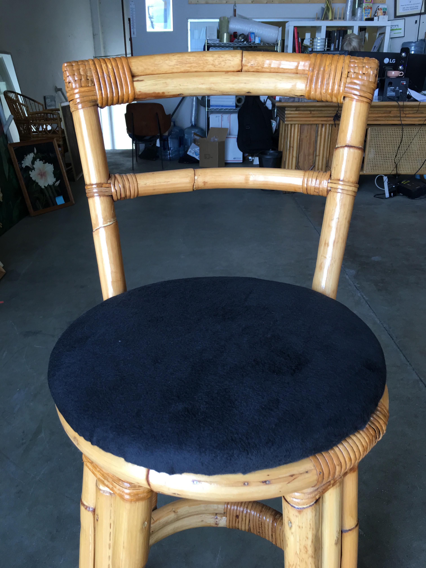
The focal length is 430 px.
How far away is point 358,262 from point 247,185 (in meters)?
1.89

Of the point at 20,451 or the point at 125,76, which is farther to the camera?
the point at 20,451

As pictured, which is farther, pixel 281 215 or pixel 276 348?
pixel 281 215

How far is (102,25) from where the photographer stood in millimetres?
7445

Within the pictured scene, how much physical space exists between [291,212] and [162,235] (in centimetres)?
112

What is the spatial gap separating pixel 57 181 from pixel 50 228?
656 millimetres

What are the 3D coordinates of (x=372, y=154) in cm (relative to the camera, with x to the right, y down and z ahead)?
(142, -114, 383)

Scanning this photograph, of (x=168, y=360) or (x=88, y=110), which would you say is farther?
(x=88, y=110)

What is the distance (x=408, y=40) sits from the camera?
18.1 ft

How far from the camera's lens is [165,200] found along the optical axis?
152 inches

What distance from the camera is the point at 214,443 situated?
407 millimetres

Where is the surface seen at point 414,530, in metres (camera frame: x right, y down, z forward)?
(0.49, 0.59, 1.04)

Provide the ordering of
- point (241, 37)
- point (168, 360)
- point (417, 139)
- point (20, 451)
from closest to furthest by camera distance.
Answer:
point (168, 360)
point (20, 451)
point (417, 139)
point (241, 37)

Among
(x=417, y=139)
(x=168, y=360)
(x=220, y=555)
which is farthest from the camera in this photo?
(x=417, y=139)

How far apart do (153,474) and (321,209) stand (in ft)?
11.0

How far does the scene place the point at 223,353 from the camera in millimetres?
542

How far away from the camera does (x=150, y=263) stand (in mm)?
2555

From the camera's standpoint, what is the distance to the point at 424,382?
1.52 metres

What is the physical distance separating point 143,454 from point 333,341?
0.93 feet

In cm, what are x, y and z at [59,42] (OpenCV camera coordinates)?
(-205, -322, 576)

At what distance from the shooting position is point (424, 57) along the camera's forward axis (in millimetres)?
3939

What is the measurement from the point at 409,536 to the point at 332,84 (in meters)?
1.02

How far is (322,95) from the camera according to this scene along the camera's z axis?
70 centimetres
